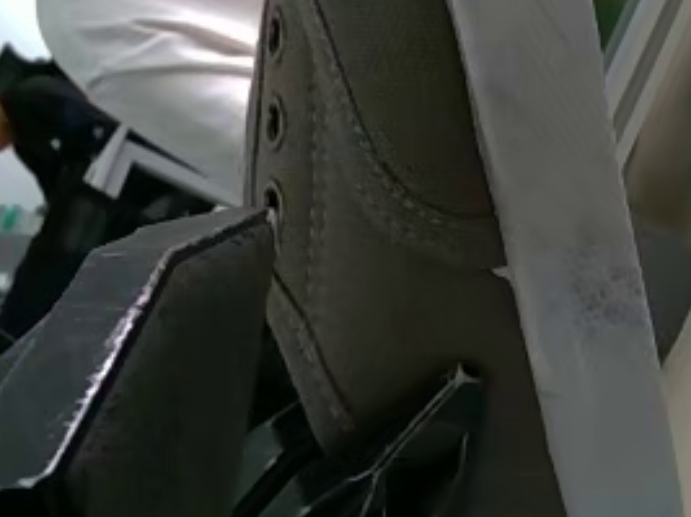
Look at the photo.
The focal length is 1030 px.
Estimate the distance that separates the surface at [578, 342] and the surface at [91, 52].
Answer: around 32.3 in
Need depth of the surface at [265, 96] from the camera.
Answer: around 7.0 in
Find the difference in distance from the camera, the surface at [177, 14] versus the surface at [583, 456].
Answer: around 29.2 in
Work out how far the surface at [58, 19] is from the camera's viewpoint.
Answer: around 35.7 in
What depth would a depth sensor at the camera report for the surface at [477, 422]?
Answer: around 6.5 in
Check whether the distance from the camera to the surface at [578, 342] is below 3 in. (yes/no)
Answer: no
